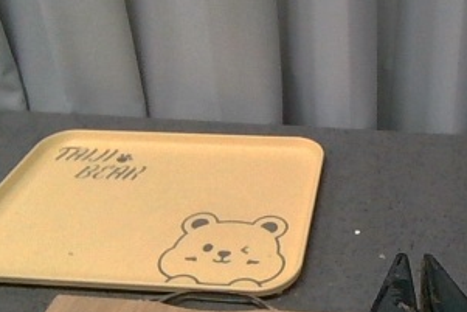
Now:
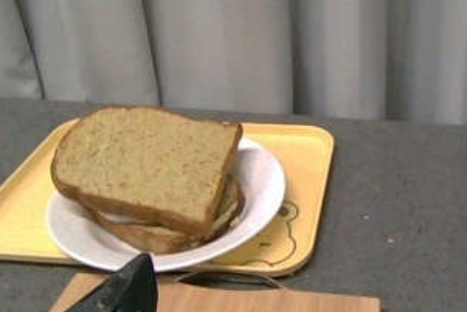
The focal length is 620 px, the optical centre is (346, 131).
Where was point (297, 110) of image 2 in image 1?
[287, 121]
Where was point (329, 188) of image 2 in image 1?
[319, 201]
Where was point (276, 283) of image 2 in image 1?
[264, 303]
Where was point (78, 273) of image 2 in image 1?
[59, 295]
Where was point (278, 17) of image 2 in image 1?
[266, 26]
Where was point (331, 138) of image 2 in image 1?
[320, 149]
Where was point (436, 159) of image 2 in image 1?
[428, 169]
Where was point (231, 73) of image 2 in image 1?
[219, 83]
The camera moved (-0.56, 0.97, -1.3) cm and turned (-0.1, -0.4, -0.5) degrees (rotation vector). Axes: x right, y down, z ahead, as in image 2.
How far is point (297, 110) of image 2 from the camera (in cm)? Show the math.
Match in image 1: (287, 121)
Lens distortion: small
Corrected for the turn = (287, 121) rotated by (0.1, 0.4, 0.5) degrees = (291, 119)
Parallax in y = 119 - 110 = 9 px, too small to triangulate
Depth: about 75.8 cm
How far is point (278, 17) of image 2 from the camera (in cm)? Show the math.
Match in image 1: (266, 26)
Lens distortion: small
Corrected for the turn = (266, 26) rotated by (0.1, 0.4, 0.5) degrees = (271, 24)
Parallax in x = 271 - 278 = -7 px, too small to triangulate
Depth: about 67.7 cm
